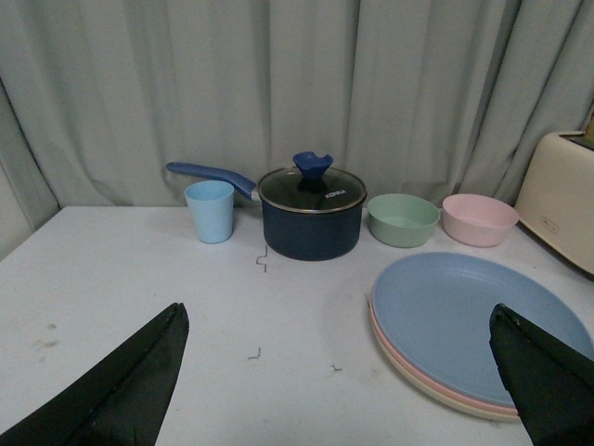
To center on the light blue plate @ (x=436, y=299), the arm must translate right.
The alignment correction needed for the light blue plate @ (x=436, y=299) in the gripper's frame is 170 millimeters to the right and 244 millimeters down.
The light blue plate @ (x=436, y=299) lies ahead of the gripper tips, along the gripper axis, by 284 millimeters.
